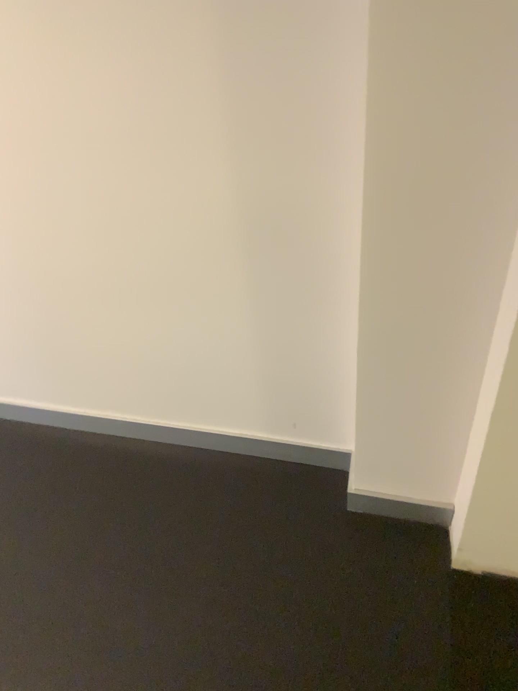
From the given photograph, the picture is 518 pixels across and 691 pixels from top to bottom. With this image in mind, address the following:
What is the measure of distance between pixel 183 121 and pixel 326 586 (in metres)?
1.09

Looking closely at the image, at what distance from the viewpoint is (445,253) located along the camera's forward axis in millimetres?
999

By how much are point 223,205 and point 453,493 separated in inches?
34.4

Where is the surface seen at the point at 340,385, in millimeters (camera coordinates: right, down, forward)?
(201, 107, 1440)

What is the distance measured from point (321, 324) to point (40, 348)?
0.84 m

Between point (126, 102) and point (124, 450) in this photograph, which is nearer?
point (126, 102)

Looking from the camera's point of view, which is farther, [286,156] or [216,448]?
[216,448]

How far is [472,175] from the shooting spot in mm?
899

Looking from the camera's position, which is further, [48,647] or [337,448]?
[337,448]

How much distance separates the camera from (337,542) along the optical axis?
4.79ft

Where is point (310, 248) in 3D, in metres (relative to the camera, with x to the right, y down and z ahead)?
(0.11, -0.20, 1.20)

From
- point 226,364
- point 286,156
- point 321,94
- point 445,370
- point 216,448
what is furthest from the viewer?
point 216,448

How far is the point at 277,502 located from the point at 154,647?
47 centimetres

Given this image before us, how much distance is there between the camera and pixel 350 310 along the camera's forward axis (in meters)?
1.28

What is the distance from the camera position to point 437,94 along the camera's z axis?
0.83 meters

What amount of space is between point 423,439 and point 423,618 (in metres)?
0.40

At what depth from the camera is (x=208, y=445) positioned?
1.71 metres

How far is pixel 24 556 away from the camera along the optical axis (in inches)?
59.3

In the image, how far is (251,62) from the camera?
983 mm

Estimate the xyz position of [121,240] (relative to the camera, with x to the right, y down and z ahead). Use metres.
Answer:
(-0.32, -0.24, 1.32)

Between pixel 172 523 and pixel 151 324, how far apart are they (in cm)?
54

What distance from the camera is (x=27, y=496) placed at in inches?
64.9

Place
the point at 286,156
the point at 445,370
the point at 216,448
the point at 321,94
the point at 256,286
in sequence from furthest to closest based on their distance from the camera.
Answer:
the point at 216,448 > the point at 256,286 > the point at 445,370 > the point at 286,156 > the point at 321,94
